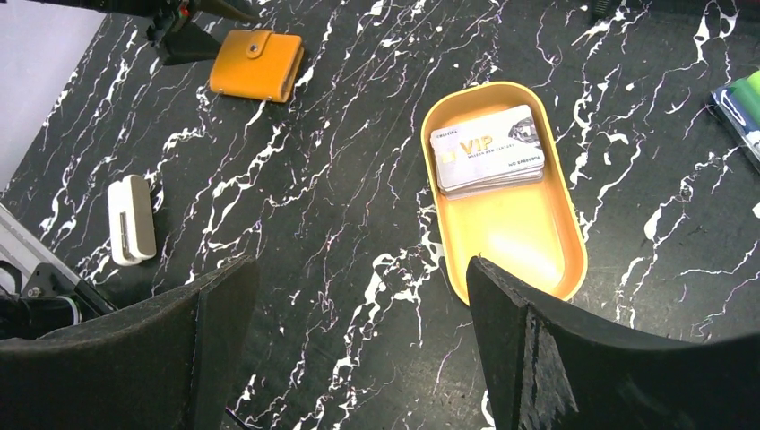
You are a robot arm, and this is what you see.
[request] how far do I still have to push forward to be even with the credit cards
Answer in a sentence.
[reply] It's 174 mm.
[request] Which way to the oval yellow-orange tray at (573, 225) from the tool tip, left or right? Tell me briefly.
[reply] My answer: right.
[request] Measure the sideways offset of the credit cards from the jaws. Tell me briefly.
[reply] Roughly 103 mm to the right for the credit cards.
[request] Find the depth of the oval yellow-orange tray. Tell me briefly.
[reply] Depth: 290 mm.
